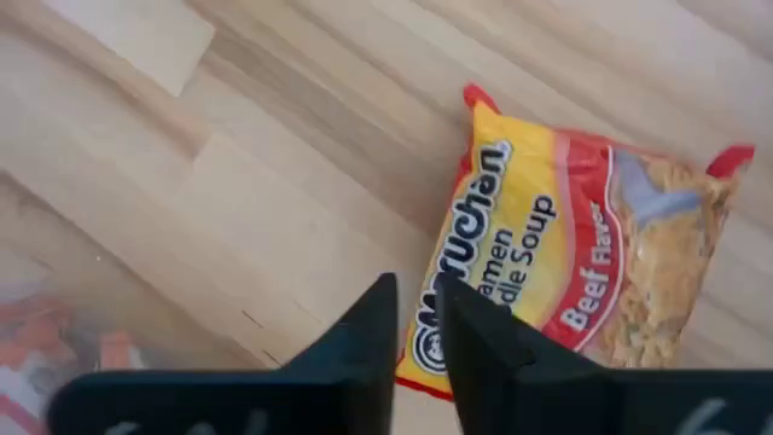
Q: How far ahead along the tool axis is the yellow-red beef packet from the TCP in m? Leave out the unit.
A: 0.036
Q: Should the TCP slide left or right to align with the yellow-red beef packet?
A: right
